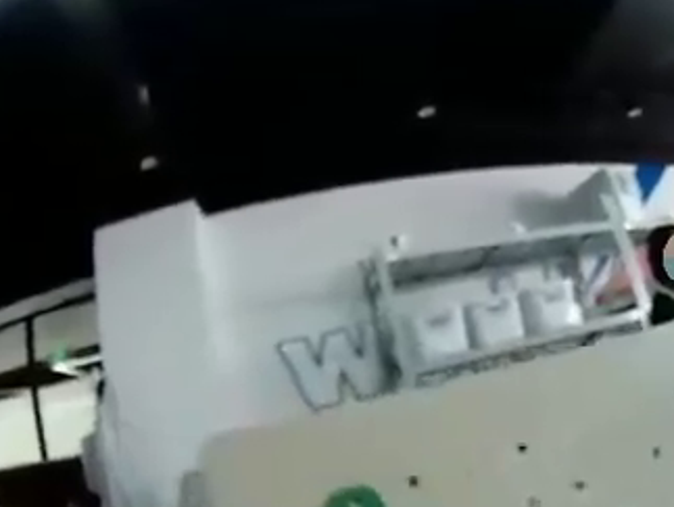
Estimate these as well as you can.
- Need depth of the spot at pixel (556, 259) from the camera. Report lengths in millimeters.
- 2832 millimeters
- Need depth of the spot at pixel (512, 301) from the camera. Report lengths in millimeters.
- 2098 millimeters
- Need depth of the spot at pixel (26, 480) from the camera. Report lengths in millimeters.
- 2368 millimeters
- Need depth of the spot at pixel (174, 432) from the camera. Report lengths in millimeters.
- 2211 millimeters
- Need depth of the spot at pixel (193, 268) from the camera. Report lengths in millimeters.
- 2562 millimeters
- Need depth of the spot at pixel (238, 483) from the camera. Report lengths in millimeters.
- 165 millimeters
